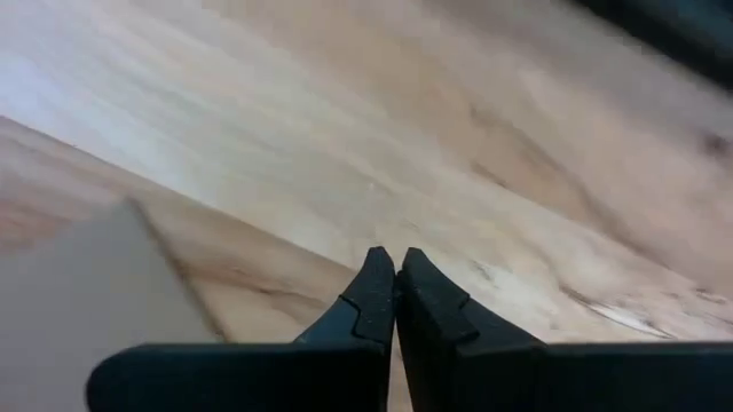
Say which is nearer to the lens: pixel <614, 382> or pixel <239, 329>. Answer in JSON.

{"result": "pixel <614, 382>"}

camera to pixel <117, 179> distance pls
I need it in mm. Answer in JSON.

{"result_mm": 118}

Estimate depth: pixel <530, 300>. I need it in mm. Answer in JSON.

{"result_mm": 130}

